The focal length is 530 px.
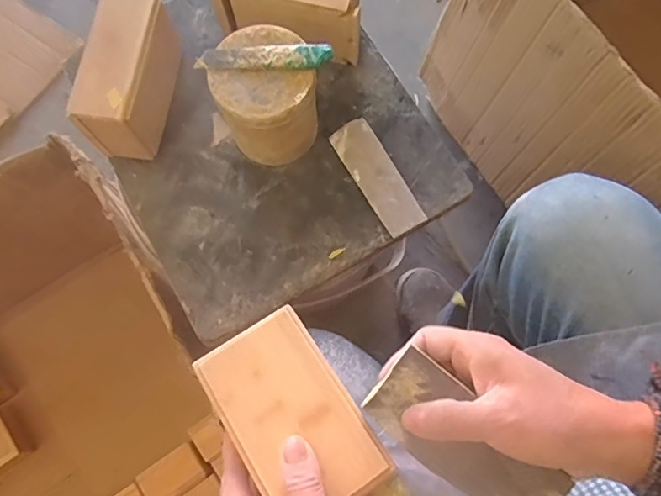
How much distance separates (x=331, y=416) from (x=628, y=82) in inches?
16.85

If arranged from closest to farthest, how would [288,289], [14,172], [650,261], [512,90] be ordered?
1. [650,261]
2. [288,289]
3. [14,172]
4. [512,90]

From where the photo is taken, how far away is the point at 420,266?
33.13 inches

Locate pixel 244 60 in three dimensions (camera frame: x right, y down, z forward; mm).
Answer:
(-67, -144, 411)

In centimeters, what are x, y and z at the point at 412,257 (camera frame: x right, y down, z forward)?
(13.1, 1.5, 84.9)

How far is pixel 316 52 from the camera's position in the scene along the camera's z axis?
0.407 m

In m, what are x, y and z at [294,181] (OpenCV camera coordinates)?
(-0.033, -0.061, 0.486)

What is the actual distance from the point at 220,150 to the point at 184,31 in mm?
138

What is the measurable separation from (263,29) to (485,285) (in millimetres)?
286

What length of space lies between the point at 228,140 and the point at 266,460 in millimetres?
296

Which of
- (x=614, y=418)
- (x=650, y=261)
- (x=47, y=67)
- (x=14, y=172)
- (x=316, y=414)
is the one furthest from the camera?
(x=47, y=67)

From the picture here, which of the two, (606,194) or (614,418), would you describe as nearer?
(614,418)

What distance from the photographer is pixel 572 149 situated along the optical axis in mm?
597

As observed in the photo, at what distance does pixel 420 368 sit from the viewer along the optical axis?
1.052 ft

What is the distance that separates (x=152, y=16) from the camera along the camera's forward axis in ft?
1.481

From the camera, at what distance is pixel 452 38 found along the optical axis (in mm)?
693

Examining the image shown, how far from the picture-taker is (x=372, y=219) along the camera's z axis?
474 mm

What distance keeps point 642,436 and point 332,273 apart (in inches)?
10.13

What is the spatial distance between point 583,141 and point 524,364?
36.9 cm

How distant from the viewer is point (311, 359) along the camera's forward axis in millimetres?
340

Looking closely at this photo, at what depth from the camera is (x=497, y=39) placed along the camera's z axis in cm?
62.9

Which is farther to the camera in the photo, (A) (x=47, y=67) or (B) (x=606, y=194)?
(A) (x=47, y=67)

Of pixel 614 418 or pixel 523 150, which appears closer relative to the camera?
pixel 614 418
